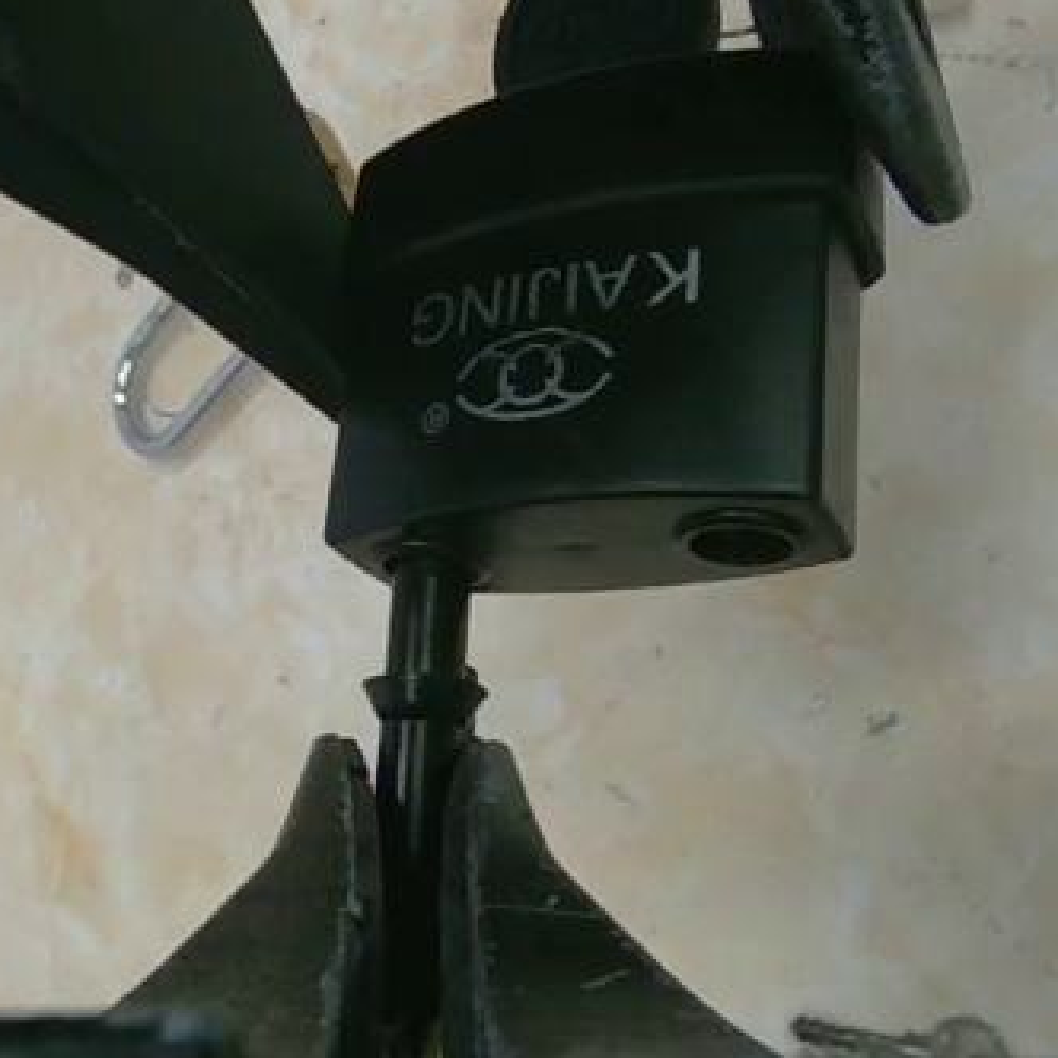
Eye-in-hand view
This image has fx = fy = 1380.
What's the grasp width for the black padlock near (613, 253)? -> 0.053 m
Camera distance of the black padlock near (613, 253)? -> 0.131 m
